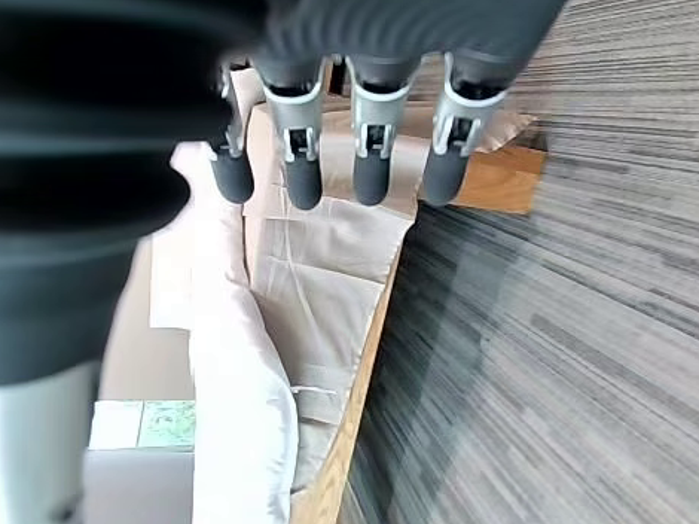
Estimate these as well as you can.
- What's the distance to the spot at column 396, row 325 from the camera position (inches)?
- about 50.8 inches
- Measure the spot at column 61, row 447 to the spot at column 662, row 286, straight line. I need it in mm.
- about 783 millimeters
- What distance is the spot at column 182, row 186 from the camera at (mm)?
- about 84 millimeters
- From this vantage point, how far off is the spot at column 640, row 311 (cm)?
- about 72.6 centimeters
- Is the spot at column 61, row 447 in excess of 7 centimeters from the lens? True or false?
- true
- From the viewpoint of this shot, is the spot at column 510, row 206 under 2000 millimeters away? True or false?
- true
